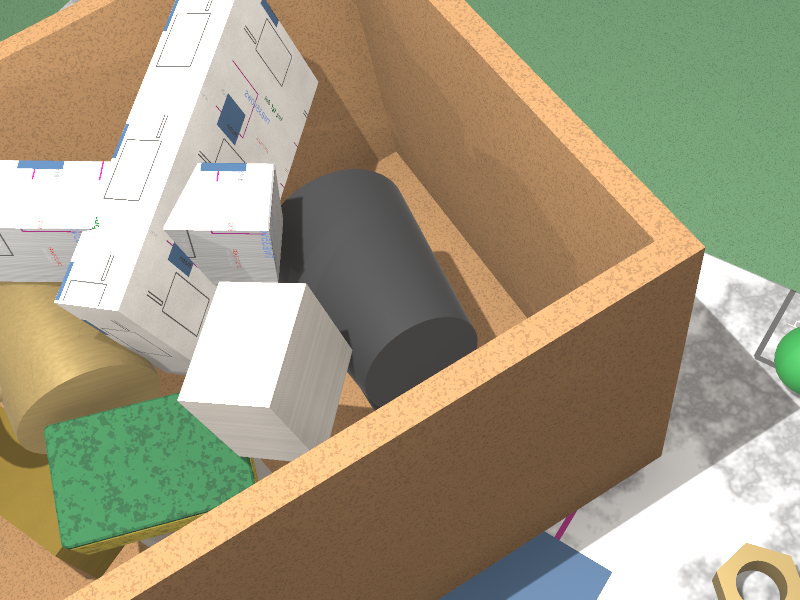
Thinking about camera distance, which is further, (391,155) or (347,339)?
(391,155)

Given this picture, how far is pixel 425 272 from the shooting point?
17.43 inches

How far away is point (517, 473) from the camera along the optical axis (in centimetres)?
42.2

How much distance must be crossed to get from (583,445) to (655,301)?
0.363ft

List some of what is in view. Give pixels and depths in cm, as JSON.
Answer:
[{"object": "sponge", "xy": [138, 473], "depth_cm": 42.9}, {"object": "cup", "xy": [374, 280], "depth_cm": 43.5}]

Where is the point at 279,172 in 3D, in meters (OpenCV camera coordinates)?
(-0.065, -0.069, 0.500)

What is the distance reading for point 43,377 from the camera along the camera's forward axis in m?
0.430

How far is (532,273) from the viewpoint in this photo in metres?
0.520

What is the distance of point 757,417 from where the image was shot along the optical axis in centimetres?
53.1

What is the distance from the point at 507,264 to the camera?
1.833ft

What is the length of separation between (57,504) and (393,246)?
19.6 centimetres

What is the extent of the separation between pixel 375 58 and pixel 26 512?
1.114 feet

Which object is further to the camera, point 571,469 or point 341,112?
point 341,112

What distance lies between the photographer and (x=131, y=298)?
0.397 metres

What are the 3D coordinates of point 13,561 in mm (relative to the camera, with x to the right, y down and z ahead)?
(-235, 159, 561)

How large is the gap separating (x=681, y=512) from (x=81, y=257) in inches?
13.52

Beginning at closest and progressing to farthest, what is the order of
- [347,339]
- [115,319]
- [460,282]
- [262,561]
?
[262,561] < [115,319] < [347,339] < [460,282]

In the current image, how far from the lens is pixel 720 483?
516mm
